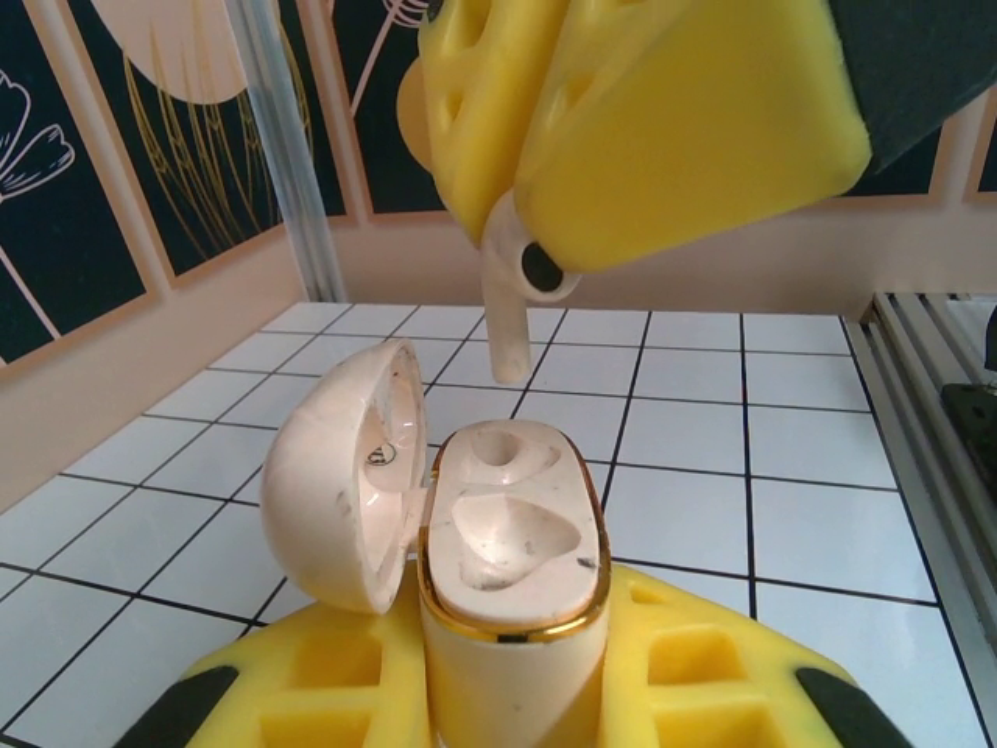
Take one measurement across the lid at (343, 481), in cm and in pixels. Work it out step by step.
Physical span: about 3.1 cm
Edge pixels: (339, 607), (347, 359)
Span in the image = sqrt((347 - 339)^2 + (607 - 359)^2) = 248 px
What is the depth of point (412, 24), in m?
0.715
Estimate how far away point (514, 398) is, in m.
0.592
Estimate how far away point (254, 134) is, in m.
0.791
